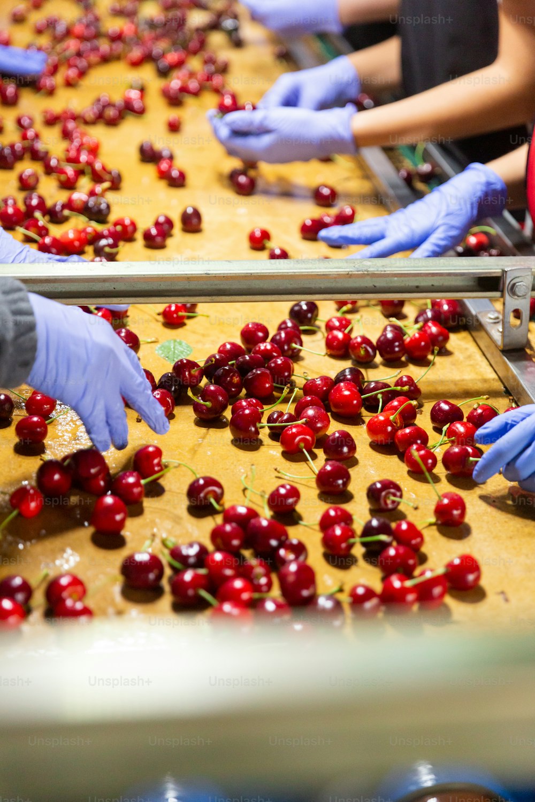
From this vantage point, how far off is the blue latex glove at (428, 218)? I need it in centimeters. Answer in JSON.
Answer: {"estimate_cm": 112.1}
